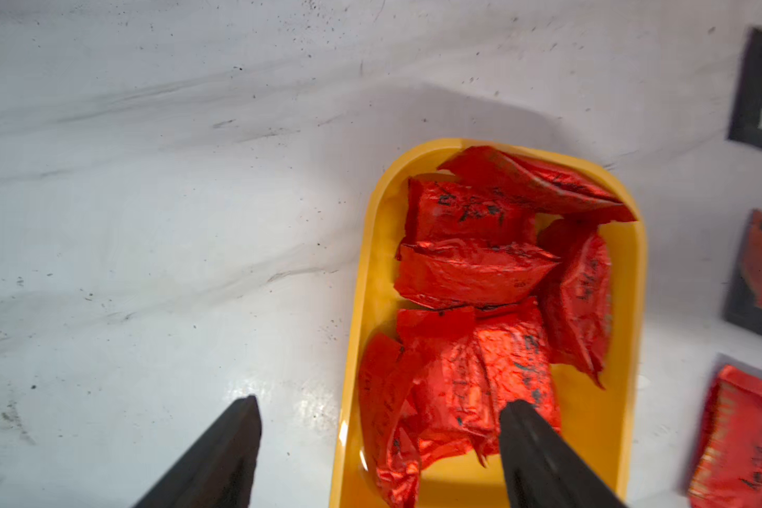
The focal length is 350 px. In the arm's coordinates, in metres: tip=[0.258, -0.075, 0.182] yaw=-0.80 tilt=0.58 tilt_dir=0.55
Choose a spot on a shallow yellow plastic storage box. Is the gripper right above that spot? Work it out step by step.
Shallow yellow plastic storage box: at (464, 495)
Going straight down, the gripper lands at: (359, 338)
Error right in the picture ≈ 0.080 m
Error up in the picture ≈ -0.120 m
Picture right, in the arm's axes = (cos(yaw), sin(yaw)) = (cos(-0.80), sin(-0.80)) = (0.697, -0.717)
Picture up, in the arm's axes = (-sin(yaw), cos(yaw)) = (0.717, 0.697)
Move = error right × picture right + error up × picture up = 0.080 × (0.697, -0.717) + (-0.120) × (0.717, 0.697) = (-0.030, -0.141) m
Target = tip + move = (0.258, -0.075) + (-0.030, -0.141) = (0.228, -0.216) m
Length of the move = √((-0.030)² + (-0.141)²) = 0.144 m
Lined up (within 0.02 m)? 0.144 ≥ 0.02, so no
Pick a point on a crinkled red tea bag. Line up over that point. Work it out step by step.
Crinkled red tea bag: at (453, 272)
Going straight down, the gripper lands at: (359, 338)
Error right in the picture ≈ 0.055 m
Error up in the picture ≈ 0.031 m
Picture right, in the arm's axes = (cos(yaw), sin(yaw)) = (cos(-0.80), sin(-0.80)) = (0.697, -0.717)
Picture up, in the arm's axes = (-sin(yaw), cos(yaw)) = (0.717, 0.697)
Move = error right × picture right + error up × picture up = 0.055 × (0.697, -0.717) + 0.031 × (0.717, 0.697) = (0.061, -0.018) m
Target = tip + move = (0.258, -0.075) + (0.061, -0.018) = (0.319, -0.093) m
Length of the move = √(0.061² + (-0.018)²) = 0.064 m
Lined up before the move (within 0.02 m)? 0.064 ≥ 0.02, so no
